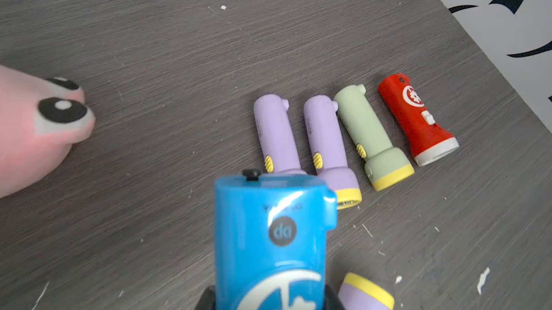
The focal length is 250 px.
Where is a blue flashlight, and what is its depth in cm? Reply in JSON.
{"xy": [276, 213], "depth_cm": 6.8}
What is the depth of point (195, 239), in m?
0.241
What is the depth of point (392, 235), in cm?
28.4
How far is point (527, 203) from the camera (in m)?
0.343
